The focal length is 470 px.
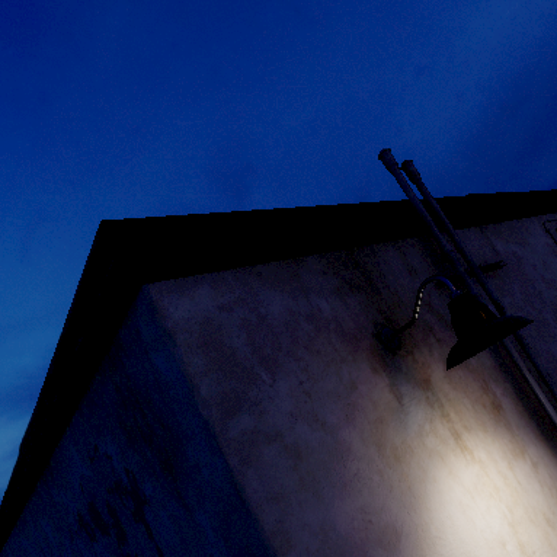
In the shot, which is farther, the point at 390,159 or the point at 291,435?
the point at 390,159

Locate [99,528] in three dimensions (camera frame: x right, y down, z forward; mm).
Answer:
(-1164, 1673, 3171)

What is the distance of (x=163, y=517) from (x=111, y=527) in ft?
3.01

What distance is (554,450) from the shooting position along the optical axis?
8.81 feet

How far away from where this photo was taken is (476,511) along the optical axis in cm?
212

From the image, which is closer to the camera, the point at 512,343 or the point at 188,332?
the point at 188,332

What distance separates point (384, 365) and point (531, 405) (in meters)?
1.25

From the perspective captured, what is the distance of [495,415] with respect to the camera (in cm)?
259

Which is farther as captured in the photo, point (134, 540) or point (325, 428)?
point (134, 540)

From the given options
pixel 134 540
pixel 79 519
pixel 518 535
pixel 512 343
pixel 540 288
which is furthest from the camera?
pixel 540 288

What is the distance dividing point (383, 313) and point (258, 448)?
3.76 ft

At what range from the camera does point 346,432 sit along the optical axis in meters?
2.03

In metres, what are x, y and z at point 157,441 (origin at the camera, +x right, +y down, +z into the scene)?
(-0.53, 0.75, 2.16)

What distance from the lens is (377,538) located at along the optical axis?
1.81m

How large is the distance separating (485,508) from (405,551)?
1.99 ft

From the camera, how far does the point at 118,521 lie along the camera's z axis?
284 cm

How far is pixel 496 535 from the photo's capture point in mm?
2098

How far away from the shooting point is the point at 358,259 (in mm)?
2757

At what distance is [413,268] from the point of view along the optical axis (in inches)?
118

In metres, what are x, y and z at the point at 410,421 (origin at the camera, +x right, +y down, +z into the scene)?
(0.68, 0.73, 2.25)

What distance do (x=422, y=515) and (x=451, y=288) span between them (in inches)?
41.7

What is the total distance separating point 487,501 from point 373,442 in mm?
755

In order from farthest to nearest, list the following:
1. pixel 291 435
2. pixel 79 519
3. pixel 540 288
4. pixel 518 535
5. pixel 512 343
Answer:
pixel 540 288, pixel 79 519, pixel 512 343, pixel 518 535, pixel 291 435
